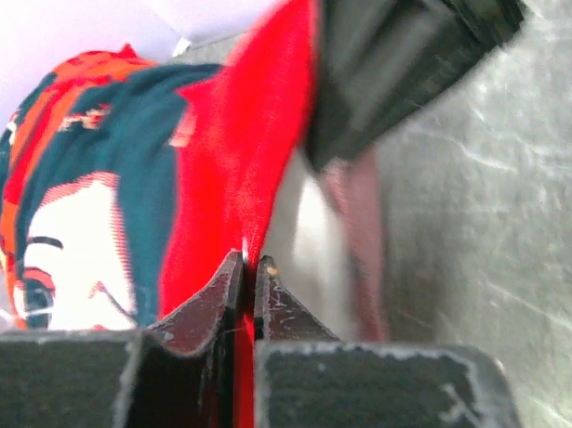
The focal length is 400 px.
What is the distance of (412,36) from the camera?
0.463ft

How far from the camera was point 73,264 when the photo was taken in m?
0.24

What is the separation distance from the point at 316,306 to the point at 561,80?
0.30 meters

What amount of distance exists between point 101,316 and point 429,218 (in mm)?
259

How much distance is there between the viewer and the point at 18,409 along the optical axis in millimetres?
30

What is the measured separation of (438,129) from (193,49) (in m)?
0.55

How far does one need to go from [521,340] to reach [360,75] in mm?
214

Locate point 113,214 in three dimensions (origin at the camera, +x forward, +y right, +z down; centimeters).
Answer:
(22.1, -9.7, 0.0)

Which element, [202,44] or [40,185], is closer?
[40,185]

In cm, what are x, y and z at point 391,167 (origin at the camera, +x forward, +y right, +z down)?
(38.4, 9.9, -4.4)

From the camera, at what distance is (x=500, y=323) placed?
27.8cm

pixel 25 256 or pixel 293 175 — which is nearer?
pixel 293 175

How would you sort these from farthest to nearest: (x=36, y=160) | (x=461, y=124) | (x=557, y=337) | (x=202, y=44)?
(x=202, y=44) > (x=461, y=124) > (x=36, y=160) > (x=557, y=337)

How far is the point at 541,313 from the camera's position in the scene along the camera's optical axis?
26.8 cm

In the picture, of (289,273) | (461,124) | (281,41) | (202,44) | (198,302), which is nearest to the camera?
(198,302)

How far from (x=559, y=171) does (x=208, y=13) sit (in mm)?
639

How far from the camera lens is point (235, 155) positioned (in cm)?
17.5

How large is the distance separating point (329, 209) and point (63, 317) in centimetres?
17.6

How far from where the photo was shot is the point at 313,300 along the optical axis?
172mm

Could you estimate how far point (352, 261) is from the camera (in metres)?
0.18

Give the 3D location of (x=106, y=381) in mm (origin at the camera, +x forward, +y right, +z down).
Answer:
(31, -14, 13)

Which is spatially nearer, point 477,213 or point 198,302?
point 198,302

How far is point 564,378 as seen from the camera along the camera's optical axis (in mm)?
247
